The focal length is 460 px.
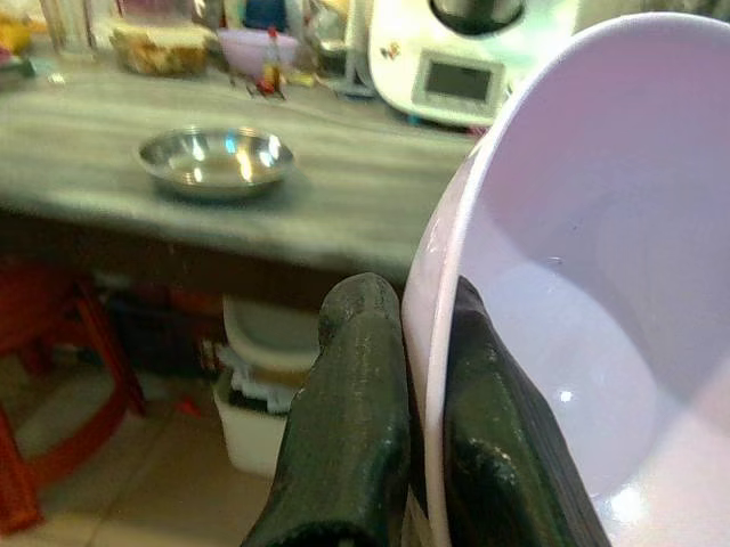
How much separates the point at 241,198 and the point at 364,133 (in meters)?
0.275

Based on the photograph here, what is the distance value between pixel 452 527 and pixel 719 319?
119 mm

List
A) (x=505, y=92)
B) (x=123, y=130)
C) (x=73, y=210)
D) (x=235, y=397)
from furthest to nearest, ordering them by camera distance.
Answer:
(x=235, y=397)
(x=505, y=92)
(x=123, y=130)
(x=73, y=210)

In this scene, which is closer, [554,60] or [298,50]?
[554,60]

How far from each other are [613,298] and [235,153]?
0.387 meters

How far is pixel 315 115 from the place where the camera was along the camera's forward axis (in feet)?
2.162

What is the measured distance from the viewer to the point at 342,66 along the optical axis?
836 millimetres

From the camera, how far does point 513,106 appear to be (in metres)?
0.066

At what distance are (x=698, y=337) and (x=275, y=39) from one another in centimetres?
75.5

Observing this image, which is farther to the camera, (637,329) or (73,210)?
(73,210)

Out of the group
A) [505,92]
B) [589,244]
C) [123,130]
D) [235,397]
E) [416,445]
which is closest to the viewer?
[416,445]

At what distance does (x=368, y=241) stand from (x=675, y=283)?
0.249m

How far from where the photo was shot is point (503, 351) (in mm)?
65

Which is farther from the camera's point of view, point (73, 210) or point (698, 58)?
point (73, 210)

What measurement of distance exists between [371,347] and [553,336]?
86 millimetres

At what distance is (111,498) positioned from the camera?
0.870 meters

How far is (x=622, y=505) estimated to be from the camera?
0.133 metres

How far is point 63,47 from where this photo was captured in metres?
0.780

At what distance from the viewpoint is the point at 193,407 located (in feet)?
3.474

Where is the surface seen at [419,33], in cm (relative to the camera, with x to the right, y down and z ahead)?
(8.3, -34.4, 68.2)

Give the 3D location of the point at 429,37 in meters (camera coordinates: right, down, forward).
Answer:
(0.097, -0.337, 0.678)

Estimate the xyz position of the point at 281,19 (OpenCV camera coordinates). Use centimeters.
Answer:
(-15.7, -47.1, 88.2)

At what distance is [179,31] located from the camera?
0.724m
